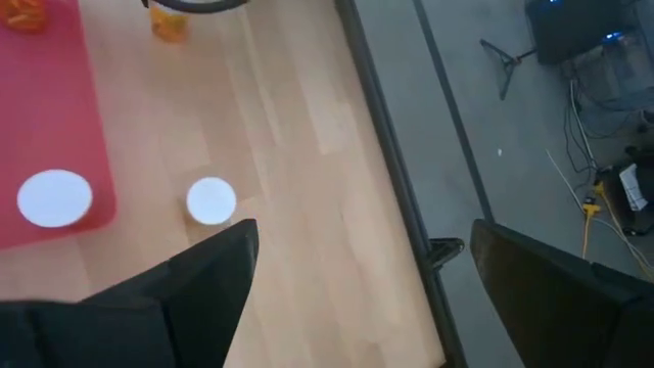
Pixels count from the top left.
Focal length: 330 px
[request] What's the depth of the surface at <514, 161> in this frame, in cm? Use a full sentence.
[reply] The distance between the lens and the surface at <514, 161> is 202.6 centimetres.
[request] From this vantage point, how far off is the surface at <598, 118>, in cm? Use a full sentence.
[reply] From where the picture was taken, the surface at <598, 118> is about 256.3 centimetres away.
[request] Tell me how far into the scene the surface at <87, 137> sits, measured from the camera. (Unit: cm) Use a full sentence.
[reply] Looking through the camera, the surface at <87, 137> is about 32.9 centimetres away.
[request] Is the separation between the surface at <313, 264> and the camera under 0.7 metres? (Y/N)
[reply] Y
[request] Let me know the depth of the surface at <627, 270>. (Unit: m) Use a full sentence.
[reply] From the viewpoint of this photo, the surface at <627, 270> is 2.422 metres away.
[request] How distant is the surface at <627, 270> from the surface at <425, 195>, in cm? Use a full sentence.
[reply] Going straight from the surface at <425, 195> to the surface at <627, 270> covers 197.4 centimetres.
